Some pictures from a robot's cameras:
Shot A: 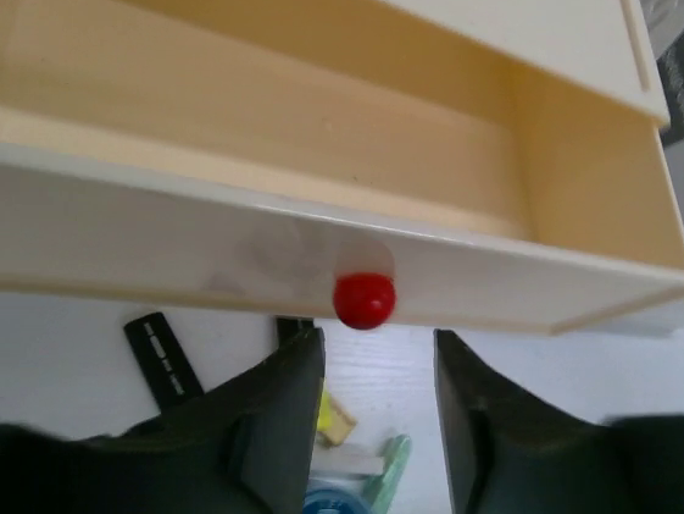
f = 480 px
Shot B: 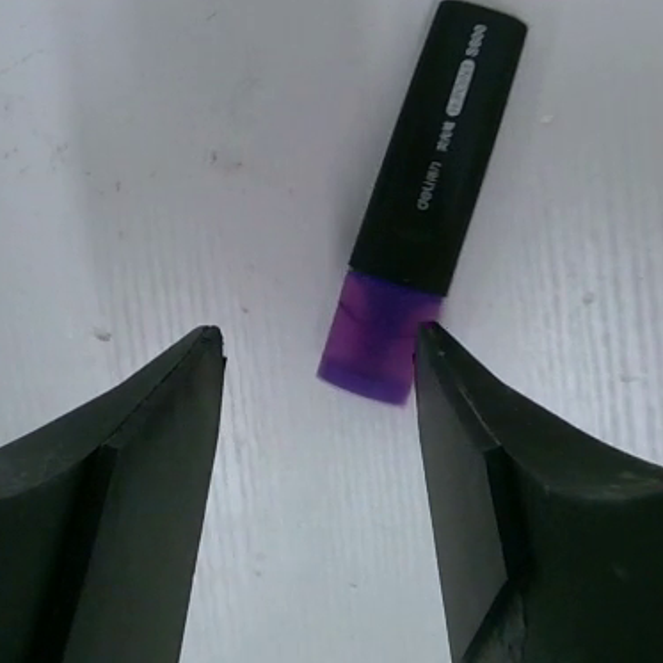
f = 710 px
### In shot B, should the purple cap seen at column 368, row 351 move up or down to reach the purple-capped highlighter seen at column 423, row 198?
Up.

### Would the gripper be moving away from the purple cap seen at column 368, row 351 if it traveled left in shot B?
Yes.

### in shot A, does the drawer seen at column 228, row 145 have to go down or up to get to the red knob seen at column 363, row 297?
Down.

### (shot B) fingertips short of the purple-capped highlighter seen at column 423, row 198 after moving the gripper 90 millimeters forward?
No.

